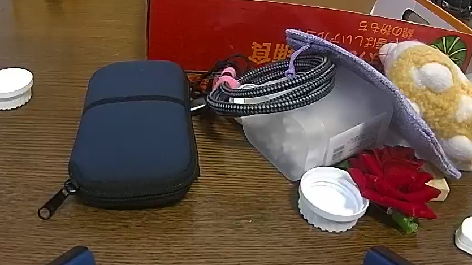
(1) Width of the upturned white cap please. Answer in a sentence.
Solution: It measures about 1.4 inches.
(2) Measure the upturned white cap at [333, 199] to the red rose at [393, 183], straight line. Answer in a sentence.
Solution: That's roughly 1.4 inches.
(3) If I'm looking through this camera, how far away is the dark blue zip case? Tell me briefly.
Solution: 9.1 inches or so.
